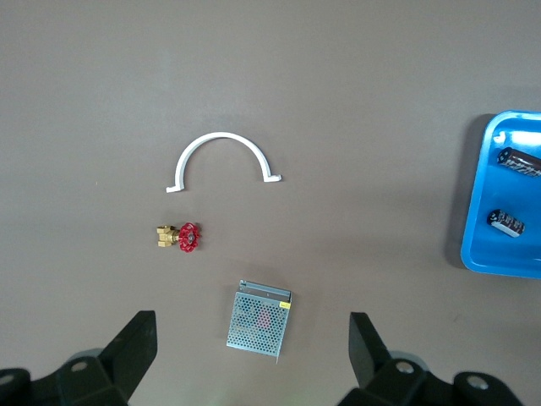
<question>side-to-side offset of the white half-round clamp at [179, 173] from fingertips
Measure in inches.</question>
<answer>left 5.9 in</answer>
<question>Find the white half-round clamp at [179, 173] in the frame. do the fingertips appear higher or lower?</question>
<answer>lower</answer>
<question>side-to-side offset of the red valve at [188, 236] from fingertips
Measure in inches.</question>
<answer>left 5.4 in</answer>
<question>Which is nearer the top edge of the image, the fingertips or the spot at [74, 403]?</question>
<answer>the fingertips</answer>
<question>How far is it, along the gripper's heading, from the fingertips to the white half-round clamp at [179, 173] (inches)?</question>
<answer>16.0 in</answer>
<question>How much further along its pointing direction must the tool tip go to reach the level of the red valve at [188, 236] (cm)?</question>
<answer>40.3 cm</answer>
